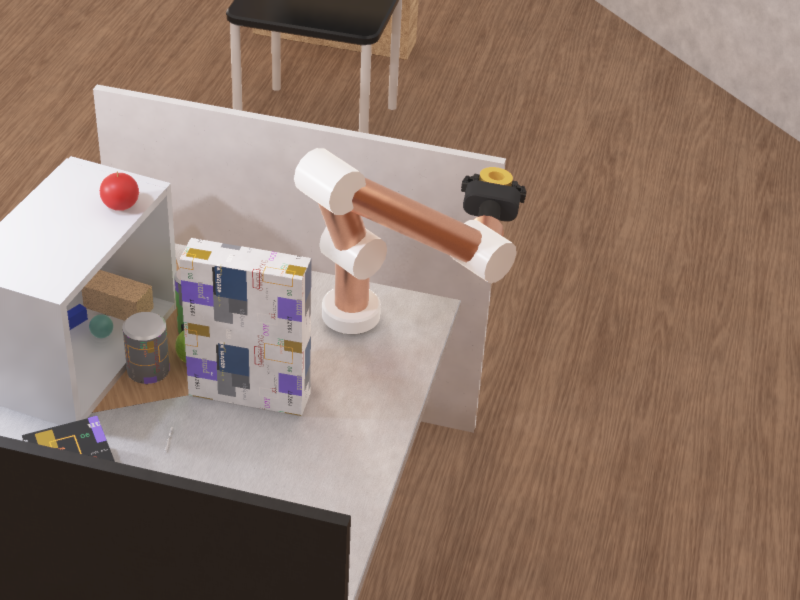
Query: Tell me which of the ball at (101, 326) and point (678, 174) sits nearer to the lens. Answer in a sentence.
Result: Comparing the ball at (101, 326) with point (678, 174), the nearer to the camera is the ball at (101, 326).
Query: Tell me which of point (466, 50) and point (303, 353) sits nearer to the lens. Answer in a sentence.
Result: Comparing point (466, 50) with point (303, 353), the nearer to the camera is point (303, 353).
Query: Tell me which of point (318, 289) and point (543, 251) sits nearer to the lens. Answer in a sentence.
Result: Comparing point (318, 289) with point (543, 251), the nearer to the camera is point (318, 289).
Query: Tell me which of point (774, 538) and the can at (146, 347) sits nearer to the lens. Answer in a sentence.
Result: Comparing point (774, 538) with the can at (146, 347), the nearer to the camera is the can at (146, 347).
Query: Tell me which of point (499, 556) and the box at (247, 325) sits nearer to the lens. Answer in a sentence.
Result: Comparing point (499, 556) with the box at (247, 325), the nearer to the camera is the box at (247, 325).
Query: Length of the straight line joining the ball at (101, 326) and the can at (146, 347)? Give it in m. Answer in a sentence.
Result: The real-world distance between the ball at (101, 326) and the can at (146, 347) is approximately 0.14 metres.
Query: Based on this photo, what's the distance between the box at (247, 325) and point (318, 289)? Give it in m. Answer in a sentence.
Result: The direct distance between the box at (247, 325) and point (318, 289) works out to 0.39 metres.
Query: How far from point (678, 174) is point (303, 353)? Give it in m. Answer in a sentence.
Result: The vector from point (303, 353) to point (678, 174) has a length of 2.18 metres.
